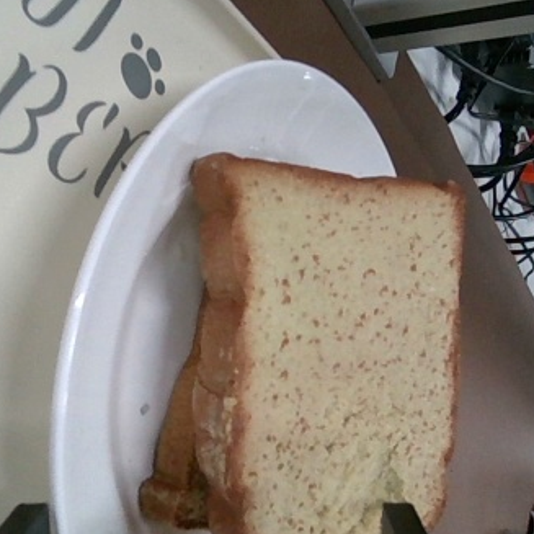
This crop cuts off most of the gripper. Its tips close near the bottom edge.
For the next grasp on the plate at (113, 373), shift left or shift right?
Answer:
From what I can see, left.
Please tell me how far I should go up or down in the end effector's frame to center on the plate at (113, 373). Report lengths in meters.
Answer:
Go 0.032 m up.
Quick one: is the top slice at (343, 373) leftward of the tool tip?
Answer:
No.
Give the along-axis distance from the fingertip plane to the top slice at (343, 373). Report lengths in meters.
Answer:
Around 0.050 m to go.
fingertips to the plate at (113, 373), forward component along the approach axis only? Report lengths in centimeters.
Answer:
3.2 cm ahead.
